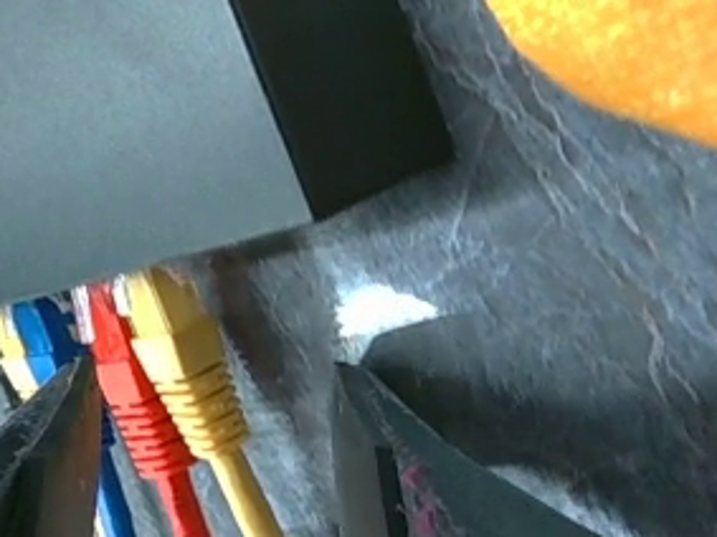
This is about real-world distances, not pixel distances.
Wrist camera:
From point 163,297 to point 513,231 it is 2.2 inches.
The direct distance between point 464,46 and point 419,11 works out to 0.3 inches.
The distance from point 287,165 to point 388,393 is 1.6 inches.
Point 163,297 appears at a camera distance of 5.8 inches.
In camera coordinates, point 513,231 has a depth of 4.8 inches.
The camera sees point 568,330 at a depth of 4.8 inches.
In this image, the depth of point 388,393 is roughly 5.3 inches.
Point 419,11 lies at roughly 4.7 inches from the camera.
